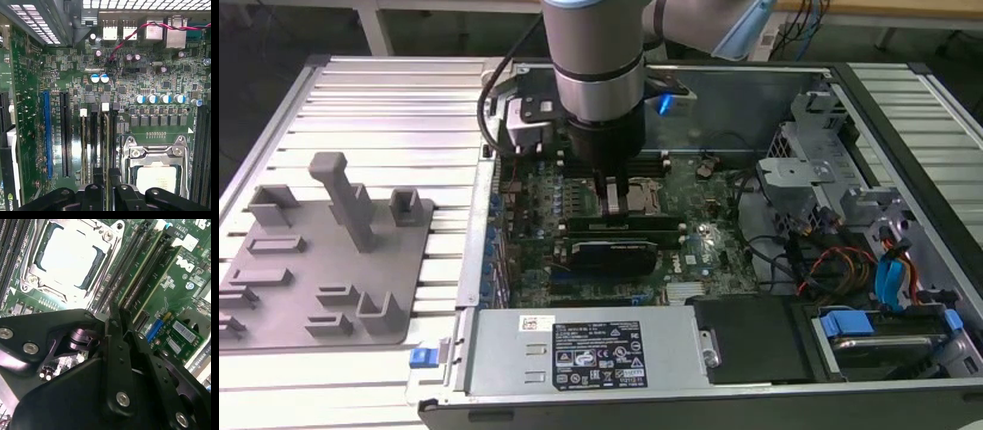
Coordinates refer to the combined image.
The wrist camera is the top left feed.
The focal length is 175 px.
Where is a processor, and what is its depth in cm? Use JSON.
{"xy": [156, 178], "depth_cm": 18.7}
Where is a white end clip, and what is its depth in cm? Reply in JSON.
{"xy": [105, 106], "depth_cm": 16.1}
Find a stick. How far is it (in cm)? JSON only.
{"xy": [105, 140], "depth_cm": 18.3}
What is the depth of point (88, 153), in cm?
18.6
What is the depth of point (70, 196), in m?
0.10
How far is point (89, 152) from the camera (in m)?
0.19
